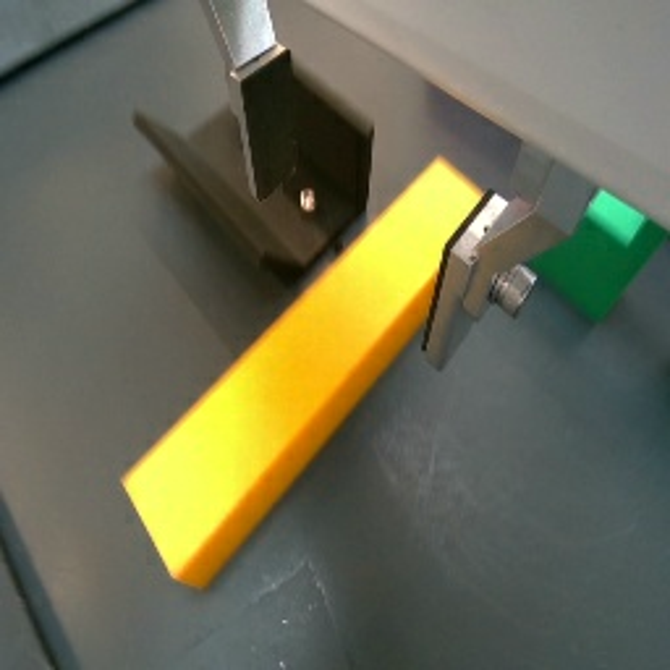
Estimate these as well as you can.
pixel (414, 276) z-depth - 20 centimeters.
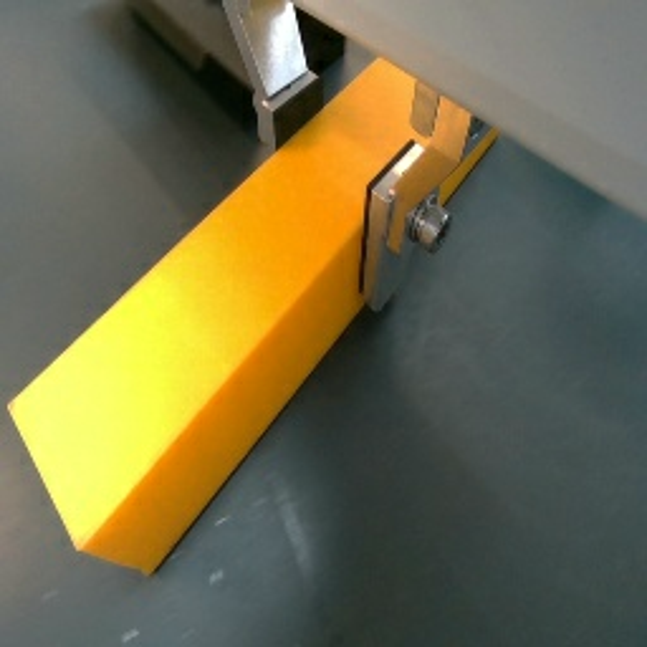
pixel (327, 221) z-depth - 12 centimeters.
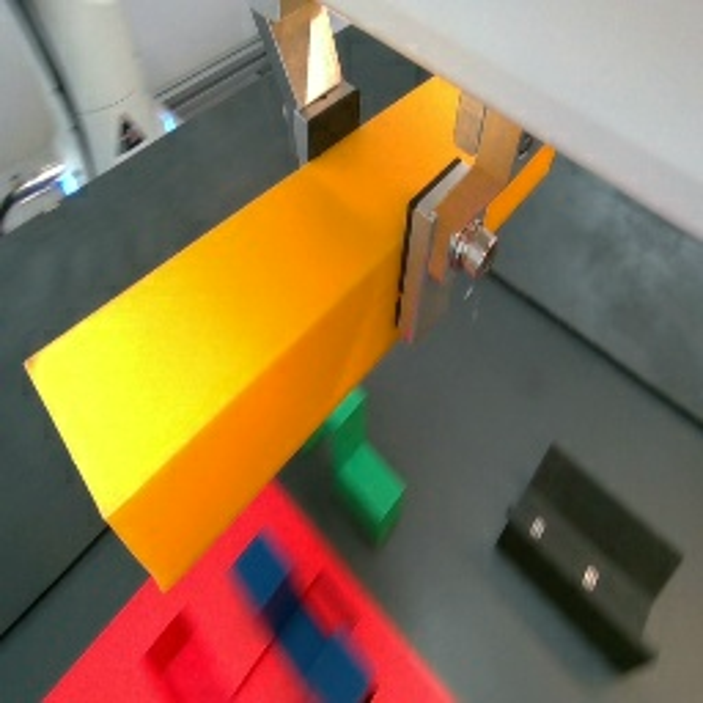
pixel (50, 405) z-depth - 10 centimeters.
